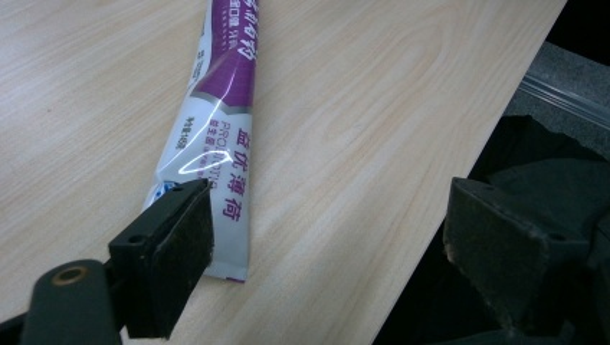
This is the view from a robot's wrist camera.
1. depth of the spot at pixel column 374, row 59
Roughly is fine. Use a full sentence.
The spot at pixel column 374, row 59 sits 191mm from the camera.
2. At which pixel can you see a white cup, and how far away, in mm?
No white cup in view, so I can't say.
3. How far from the camera would you say the purple-and-white toothpaste tube is? Roughly is fine. Use a full sentence.
Measured from the camera, the purple-and-white toothpaste tube is 124mm away.
